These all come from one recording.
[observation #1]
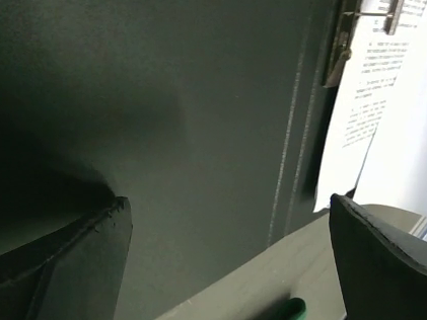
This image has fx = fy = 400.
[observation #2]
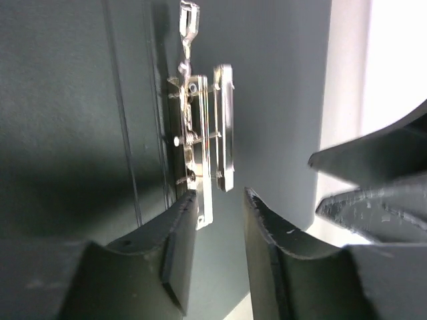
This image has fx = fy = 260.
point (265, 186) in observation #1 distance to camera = 22.8 cm
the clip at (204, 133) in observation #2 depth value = 15.0 cm
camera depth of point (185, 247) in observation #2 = 9.5 cm
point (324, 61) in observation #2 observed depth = 28.7 cm
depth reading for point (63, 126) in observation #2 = 10.4 cm
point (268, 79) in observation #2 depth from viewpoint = 20.8 cm
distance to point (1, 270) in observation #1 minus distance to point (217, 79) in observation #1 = -8.6 cm
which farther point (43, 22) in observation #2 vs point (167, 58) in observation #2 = point (167, 58) in observation #2
